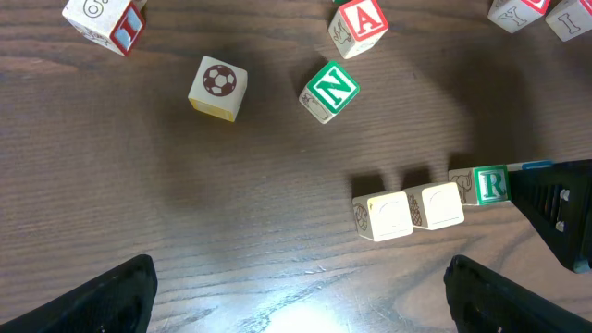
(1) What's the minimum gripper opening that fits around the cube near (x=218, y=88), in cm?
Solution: 3.2
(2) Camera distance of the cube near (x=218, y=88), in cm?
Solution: 19.3
